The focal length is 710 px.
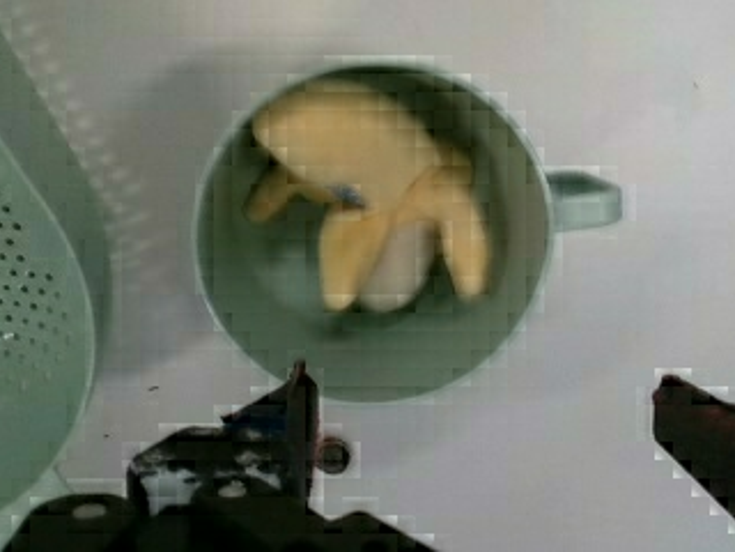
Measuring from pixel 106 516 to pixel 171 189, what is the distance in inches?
10.10

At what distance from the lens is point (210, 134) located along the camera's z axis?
330 mm

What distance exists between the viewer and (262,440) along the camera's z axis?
121mm

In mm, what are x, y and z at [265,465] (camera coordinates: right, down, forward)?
(-16, 30, 111)

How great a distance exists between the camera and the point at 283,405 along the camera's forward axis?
13.5 centimetres

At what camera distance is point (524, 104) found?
328mm

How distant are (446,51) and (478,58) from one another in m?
0.015

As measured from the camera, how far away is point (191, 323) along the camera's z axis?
330mm

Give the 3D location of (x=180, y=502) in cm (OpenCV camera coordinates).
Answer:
(-2.8, 3.4, 10.5)

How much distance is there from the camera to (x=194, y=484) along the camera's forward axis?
10.6 centimetres

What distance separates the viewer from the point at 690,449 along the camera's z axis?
0.153 metres

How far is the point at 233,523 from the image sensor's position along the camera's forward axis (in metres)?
0.093

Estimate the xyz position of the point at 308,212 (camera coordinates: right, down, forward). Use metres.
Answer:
(-0.027, -0.029, 0.321)

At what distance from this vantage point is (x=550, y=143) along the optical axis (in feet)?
1.078
